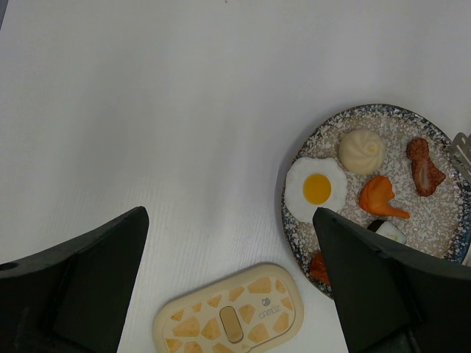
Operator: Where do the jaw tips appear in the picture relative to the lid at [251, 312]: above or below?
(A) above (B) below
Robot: (A) above
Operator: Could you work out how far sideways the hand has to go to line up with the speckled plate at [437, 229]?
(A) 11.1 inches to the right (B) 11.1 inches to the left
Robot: (A) 11.1 inches to the right
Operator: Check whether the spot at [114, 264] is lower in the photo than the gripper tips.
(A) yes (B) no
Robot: (A) yes
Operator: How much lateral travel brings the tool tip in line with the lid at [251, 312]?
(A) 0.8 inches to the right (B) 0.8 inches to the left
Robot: (A) 0.8 inches to the right
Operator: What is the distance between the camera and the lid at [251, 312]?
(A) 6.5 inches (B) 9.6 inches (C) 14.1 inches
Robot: (C) 14.1 inches
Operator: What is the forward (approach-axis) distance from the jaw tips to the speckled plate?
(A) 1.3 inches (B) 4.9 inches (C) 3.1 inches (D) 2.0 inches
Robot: (B) 4.9 inches
